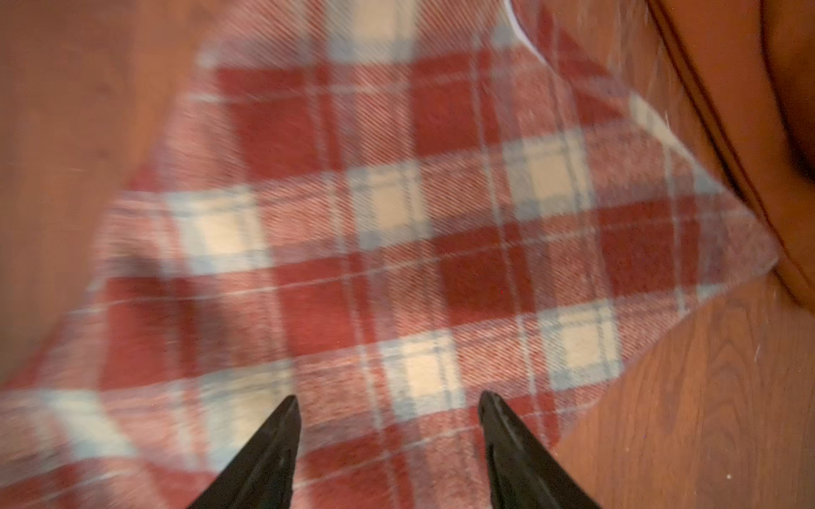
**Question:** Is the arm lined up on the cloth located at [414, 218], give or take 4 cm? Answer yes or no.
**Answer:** yes

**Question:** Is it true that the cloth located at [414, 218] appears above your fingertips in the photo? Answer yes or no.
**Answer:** Yes.

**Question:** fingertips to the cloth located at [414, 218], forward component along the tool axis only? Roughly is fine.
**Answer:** Approximately 10 cm.

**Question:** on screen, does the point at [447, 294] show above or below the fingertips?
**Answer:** Above.

